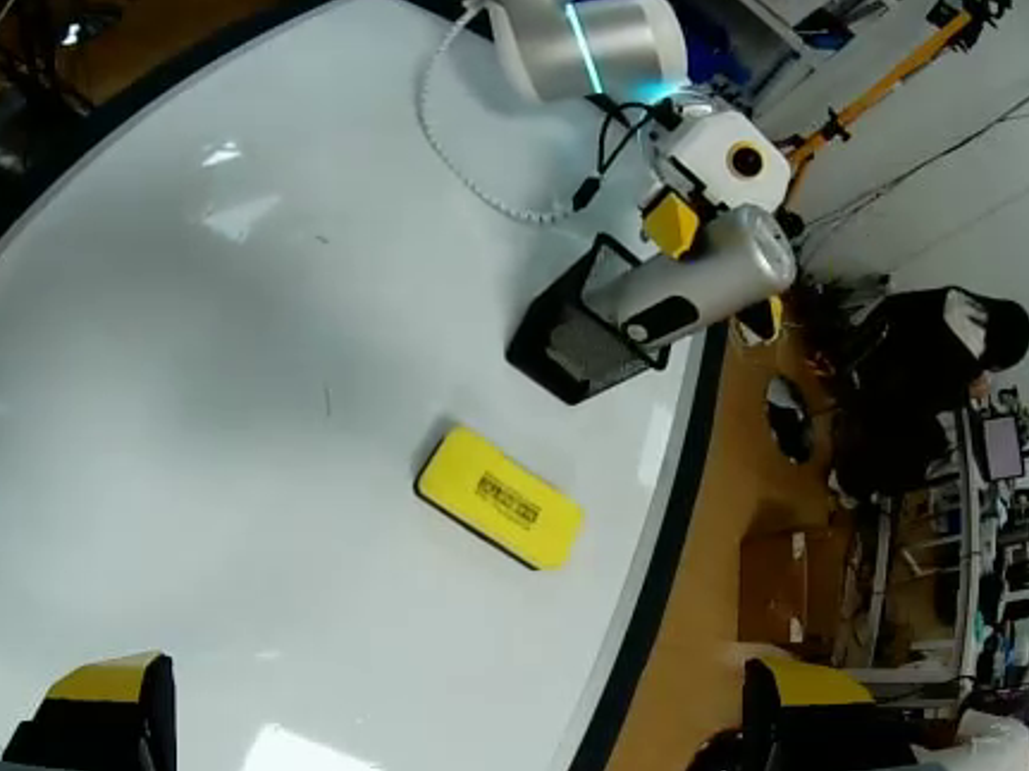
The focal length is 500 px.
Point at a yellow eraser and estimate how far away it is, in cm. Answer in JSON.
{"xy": [471, 478], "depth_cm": 31.7}
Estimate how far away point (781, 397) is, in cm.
173.8
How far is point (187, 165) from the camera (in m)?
0.32
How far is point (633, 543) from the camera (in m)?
0.38
